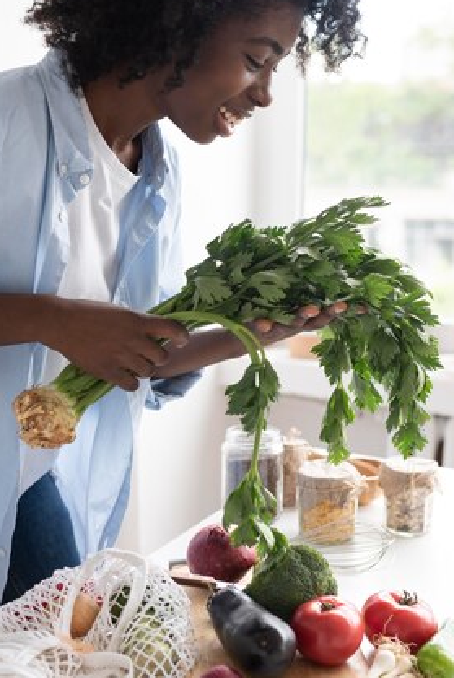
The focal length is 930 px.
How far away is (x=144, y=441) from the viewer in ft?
8.09

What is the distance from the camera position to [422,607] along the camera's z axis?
1.11 metres

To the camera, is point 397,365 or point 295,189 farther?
point 295,189

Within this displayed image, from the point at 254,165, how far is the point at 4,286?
185 cm

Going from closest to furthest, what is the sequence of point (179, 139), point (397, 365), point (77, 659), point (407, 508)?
point (77, 659)
point (397, 365)
point (407, 508)
point (179, 139)

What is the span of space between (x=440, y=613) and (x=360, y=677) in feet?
0.77

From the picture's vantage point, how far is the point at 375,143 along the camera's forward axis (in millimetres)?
2816

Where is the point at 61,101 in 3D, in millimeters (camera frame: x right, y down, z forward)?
(-217, -311, 1210)

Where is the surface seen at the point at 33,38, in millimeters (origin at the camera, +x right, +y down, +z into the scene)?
(-420, -652, 2003)

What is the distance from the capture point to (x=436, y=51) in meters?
2.65

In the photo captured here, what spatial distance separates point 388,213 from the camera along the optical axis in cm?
283

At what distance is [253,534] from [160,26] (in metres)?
0.65

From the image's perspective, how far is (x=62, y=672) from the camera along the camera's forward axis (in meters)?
0.98

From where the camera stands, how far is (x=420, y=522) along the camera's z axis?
1.46 metres

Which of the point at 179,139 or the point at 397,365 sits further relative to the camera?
the point at 179,139

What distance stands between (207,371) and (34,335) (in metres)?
1.74

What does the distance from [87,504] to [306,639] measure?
526 mm

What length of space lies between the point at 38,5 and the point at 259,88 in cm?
35

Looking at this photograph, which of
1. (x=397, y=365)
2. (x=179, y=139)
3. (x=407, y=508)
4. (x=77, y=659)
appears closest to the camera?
(x=77, y=659)

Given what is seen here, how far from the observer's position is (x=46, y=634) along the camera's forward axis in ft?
3.32

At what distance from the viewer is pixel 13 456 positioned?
1218mm

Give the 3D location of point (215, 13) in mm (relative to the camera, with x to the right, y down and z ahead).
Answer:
(-15, -416, 1188)

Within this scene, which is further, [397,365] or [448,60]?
[448,60]
